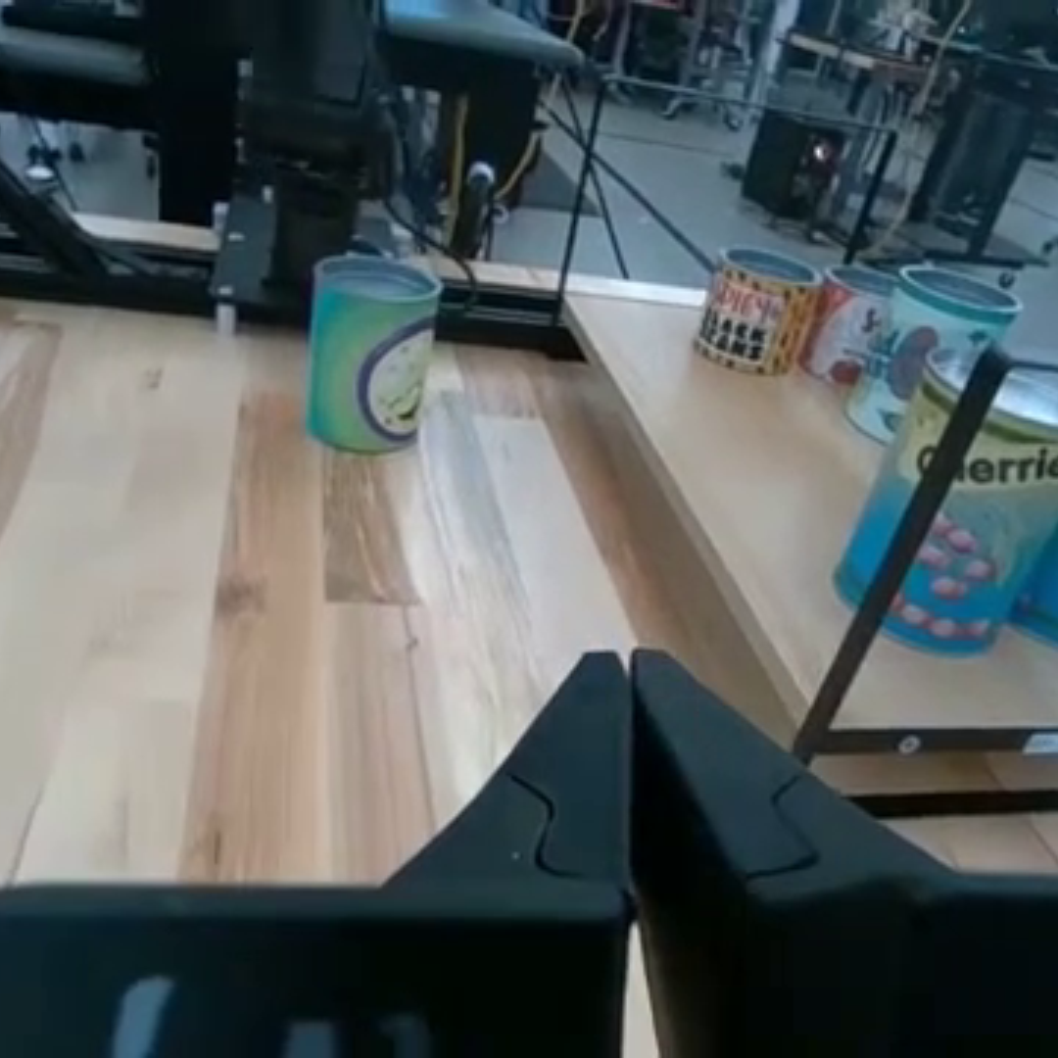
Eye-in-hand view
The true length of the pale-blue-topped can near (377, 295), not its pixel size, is 10.3 cm.
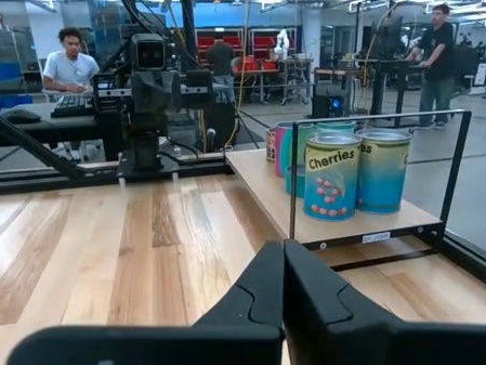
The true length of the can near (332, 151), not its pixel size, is 11.0 cm.
